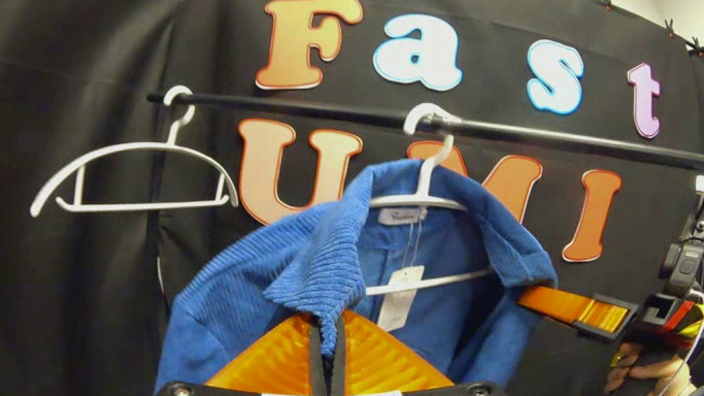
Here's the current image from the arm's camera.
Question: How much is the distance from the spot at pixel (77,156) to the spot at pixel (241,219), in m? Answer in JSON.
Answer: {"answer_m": 0.463}

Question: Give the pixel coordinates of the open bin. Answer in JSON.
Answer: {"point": null}

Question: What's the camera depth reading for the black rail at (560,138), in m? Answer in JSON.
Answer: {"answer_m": 0.244}

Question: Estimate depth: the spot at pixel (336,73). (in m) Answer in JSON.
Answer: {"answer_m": 0.758}

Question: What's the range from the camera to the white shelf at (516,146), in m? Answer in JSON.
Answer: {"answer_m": null}

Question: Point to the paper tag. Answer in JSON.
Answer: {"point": [400, 301]}

